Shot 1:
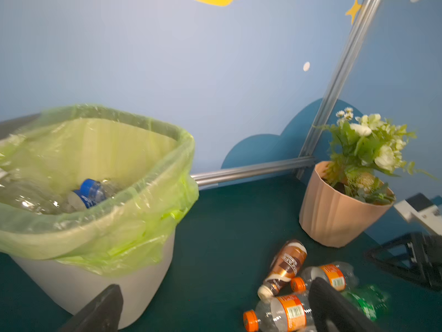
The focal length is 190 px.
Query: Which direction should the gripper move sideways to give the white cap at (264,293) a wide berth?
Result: left
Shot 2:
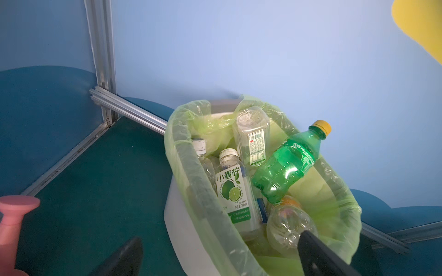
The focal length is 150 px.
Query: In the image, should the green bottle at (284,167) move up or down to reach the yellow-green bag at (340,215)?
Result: down
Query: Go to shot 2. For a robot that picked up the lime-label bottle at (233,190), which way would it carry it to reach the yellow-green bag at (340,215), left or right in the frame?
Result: right
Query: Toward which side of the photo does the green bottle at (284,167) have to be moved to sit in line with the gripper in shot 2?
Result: left
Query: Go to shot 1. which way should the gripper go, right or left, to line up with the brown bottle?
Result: right
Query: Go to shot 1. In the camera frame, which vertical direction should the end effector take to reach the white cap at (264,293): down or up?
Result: down
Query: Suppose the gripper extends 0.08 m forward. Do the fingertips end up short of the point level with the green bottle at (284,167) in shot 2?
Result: yes
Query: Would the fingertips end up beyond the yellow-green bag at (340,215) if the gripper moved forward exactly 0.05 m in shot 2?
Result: no
